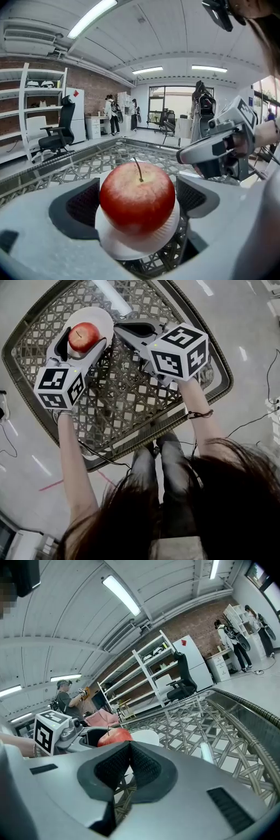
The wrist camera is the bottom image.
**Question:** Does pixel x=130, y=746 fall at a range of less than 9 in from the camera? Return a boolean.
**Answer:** True

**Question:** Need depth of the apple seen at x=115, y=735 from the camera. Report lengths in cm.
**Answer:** Approximately 15.7 cm.

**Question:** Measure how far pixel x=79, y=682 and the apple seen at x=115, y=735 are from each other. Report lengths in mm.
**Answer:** Around 4978 mm, point to point.

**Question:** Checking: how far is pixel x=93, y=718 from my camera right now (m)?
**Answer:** 1.762 m, roughly.

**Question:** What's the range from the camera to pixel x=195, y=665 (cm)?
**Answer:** That's 192.8 cm.

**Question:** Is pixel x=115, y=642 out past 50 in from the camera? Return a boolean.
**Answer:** True

